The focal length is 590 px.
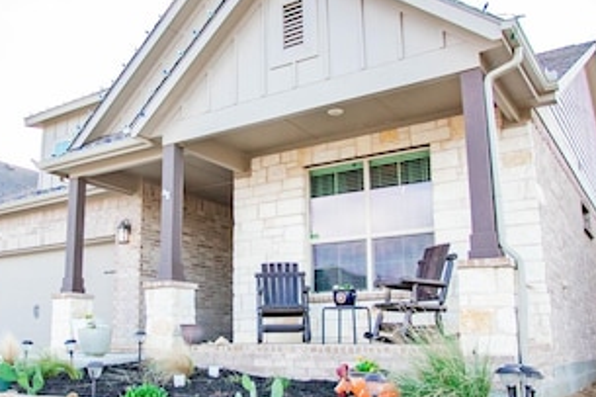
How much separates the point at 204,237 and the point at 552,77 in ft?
18.5

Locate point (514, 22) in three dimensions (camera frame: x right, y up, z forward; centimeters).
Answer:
(180, 147, 546)

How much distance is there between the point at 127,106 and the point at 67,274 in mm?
2825

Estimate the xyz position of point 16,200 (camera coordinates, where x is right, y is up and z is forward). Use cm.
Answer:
(-522, -3, 1047)

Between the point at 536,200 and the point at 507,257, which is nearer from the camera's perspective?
the point at 507,257

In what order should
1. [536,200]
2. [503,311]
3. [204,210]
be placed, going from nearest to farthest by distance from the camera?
[503,311] < [536,200] < [204,210]

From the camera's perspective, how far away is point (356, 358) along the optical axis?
17.4 feet

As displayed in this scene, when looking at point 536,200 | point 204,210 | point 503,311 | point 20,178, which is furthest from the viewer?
point 20,178

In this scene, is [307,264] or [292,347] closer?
[292,347]

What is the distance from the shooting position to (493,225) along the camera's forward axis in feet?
16.9

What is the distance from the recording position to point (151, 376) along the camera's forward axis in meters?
5.25

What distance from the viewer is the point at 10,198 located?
11026 mm

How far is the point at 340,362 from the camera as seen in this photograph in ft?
17.6

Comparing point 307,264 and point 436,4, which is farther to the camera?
point 307,264

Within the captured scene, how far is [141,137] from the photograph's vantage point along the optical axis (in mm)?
7320

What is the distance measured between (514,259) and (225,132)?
11.4 ft

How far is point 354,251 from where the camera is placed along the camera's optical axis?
7.41 metres

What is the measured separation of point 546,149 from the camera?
7.60 m

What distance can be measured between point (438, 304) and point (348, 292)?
3.22ft

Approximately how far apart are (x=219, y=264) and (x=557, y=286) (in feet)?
17.0

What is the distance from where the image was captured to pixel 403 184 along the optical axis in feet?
24.0

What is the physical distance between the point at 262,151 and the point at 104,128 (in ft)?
8.51

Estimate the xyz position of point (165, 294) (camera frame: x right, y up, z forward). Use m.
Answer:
(-1.52, -1.10, 6.58)
